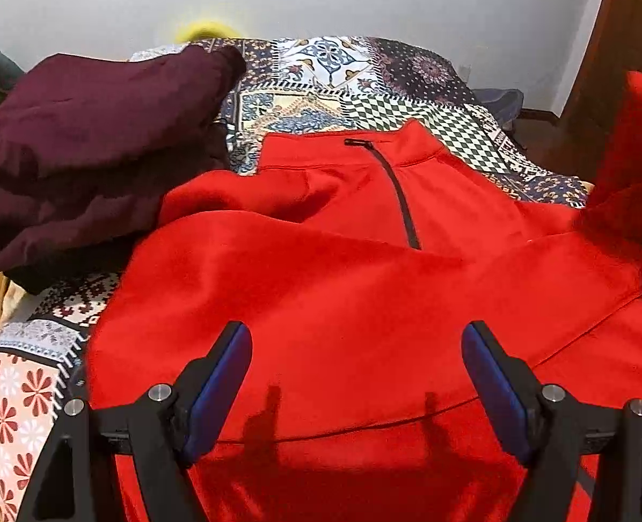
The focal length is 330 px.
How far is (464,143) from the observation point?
0.48 m

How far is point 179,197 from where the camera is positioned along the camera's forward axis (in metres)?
0.23

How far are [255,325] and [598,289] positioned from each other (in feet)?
0.85

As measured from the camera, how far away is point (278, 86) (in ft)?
1.52

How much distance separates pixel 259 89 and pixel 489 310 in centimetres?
44.2

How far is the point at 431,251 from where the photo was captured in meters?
0.28

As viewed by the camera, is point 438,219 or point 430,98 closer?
point 438,219

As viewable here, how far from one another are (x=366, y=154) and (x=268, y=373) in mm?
240

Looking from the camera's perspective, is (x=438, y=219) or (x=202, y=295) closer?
(x=202, y=295)

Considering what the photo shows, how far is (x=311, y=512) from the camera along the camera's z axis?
0.433 feet

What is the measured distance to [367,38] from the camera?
23.04 inches

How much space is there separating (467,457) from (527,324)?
0.11 m

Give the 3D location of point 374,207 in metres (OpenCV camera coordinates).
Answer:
(0.047, -0.047, 0.284)

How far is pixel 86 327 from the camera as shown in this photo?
234 millimetres

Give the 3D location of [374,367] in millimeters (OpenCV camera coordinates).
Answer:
(31, 64, 192)

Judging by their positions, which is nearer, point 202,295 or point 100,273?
point 202,295

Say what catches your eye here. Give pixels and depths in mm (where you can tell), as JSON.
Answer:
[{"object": "maroon garment", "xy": [77, 151]}, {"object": "red pullover", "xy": [356, 280], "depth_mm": 236}, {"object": "patchwork bedspread", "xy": [334, 71], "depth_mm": 510}]

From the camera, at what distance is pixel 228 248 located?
221mm
